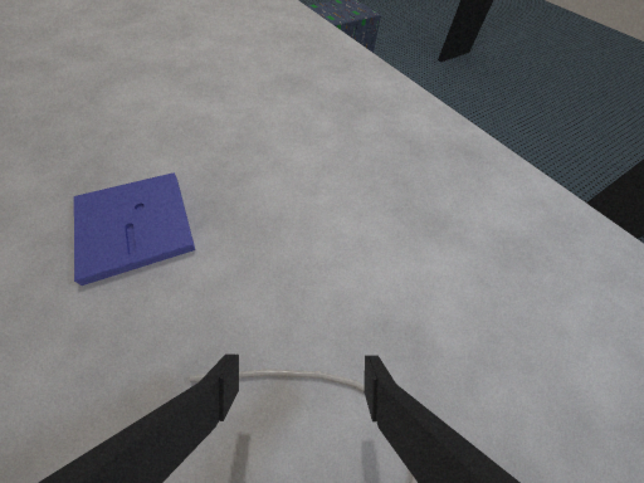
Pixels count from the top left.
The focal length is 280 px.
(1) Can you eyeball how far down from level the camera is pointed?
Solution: about 57°
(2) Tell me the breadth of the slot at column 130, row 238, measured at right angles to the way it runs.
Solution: about 6 millimetres
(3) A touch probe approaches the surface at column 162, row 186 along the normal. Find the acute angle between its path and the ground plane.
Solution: about 90°
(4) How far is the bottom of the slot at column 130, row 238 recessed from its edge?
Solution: about 4 millimetres
